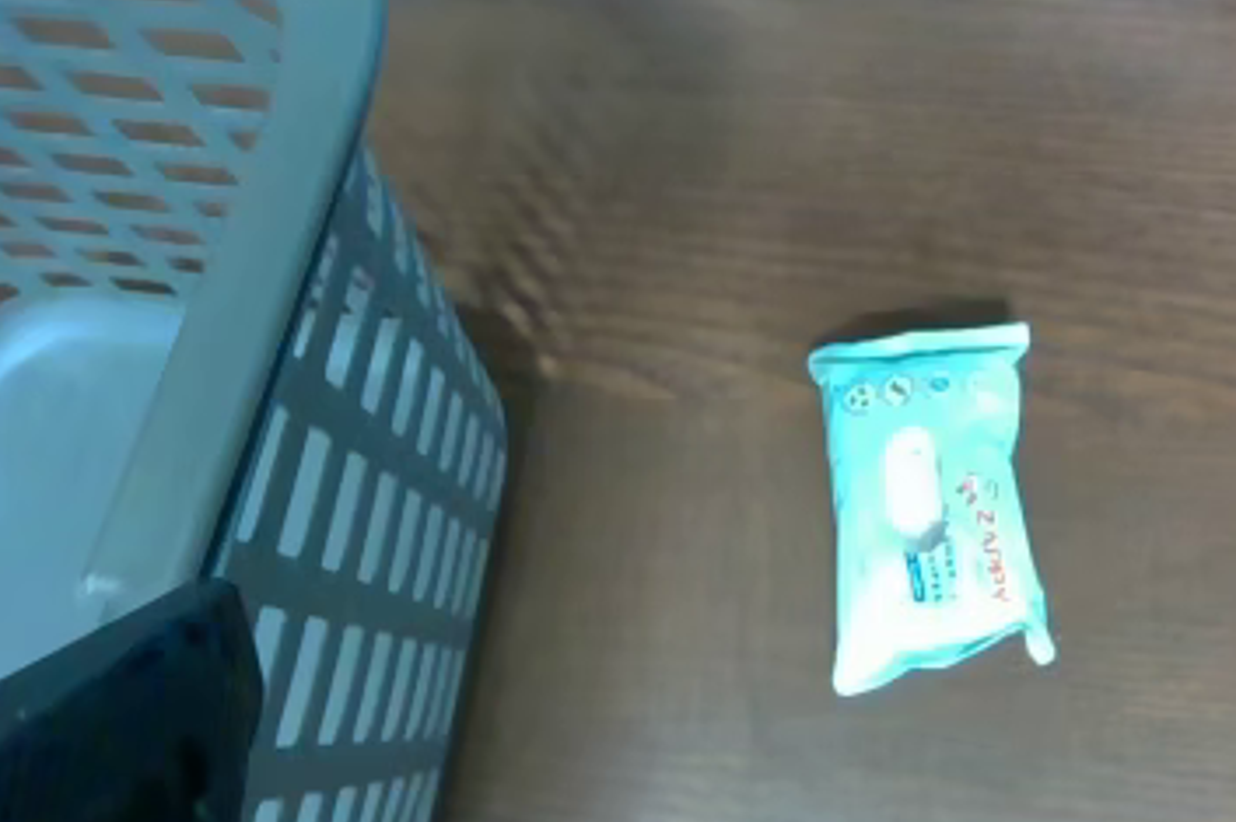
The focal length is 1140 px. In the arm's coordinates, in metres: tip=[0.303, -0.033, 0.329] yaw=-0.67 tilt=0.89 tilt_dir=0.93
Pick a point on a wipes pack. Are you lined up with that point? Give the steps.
Wipes pack: pixel (940, 592)
Where the gripper would land if lowered straight down: (815, 745)
Error right in the picture ≈ 0.044 m
Error up in the picture ≈ 0.048 m
Picture right, in the arm's axes = (cos(yaw), sin(yaw)) = (cos(-0.67), sin(-0.67)) = (0.784, -0.621)
Picture up, in the arm's axes = (-sin(yaw), cos(yaw)) = (0.621, 0.784)
Move = error right × picture right + error up × picture up = 0.044 × (0.784, -0.621) + 0.048 × (0.621, 0.784) = (0.064, 0.010) m
New position = tip + move = (0.303, -0.033) + (0.064, 0.010) = (0.367, -0.023) m
Length of the move = √(0.064² + 0.010²) = 0.065 m
Lined up (within 0.02 m)? 0.065 ≥ 0.02, so no
